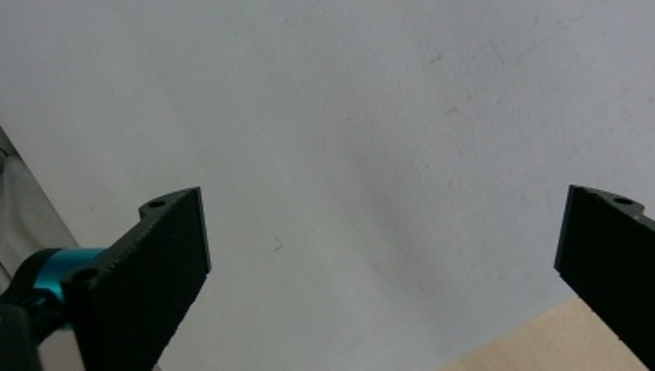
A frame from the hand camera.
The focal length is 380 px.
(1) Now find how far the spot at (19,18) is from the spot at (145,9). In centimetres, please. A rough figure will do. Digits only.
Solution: 7
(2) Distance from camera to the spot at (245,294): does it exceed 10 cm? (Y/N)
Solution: Y
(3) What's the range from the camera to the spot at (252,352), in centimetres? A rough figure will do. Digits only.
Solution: 21
